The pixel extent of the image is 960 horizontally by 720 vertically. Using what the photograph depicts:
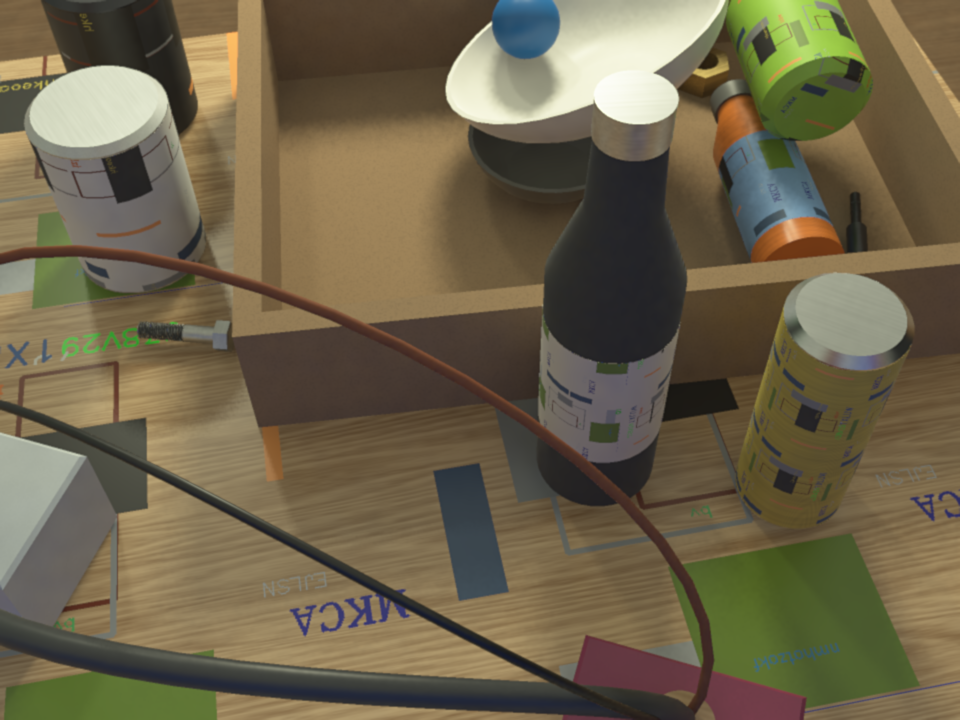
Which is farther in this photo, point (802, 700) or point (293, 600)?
point (293, 600)

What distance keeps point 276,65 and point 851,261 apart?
407 mm

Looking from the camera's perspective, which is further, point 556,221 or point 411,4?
point 411,4

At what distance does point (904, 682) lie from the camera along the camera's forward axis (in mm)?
512

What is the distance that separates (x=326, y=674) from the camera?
37.9 cm

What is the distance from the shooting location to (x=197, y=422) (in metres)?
0.607

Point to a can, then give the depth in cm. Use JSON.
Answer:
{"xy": [117, 173], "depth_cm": 59.1}

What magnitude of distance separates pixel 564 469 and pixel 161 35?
1.207 feet

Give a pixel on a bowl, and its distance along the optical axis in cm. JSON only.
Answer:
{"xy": [579, 65], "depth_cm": 72.2}

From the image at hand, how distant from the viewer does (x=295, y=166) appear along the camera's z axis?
28.57 inches

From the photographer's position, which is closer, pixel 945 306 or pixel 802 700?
pixel 802 700

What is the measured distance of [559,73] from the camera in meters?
0.725

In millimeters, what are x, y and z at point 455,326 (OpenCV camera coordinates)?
(-12, -16, 559)

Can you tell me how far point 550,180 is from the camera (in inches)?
27.89

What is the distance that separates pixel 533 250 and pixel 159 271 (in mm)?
216

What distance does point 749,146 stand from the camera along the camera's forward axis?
664 mm

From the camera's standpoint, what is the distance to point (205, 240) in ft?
2.235

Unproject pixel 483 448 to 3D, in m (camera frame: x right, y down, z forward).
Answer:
(0.002, 0.046, 0.594)

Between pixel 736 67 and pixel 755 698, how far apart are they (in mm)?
463
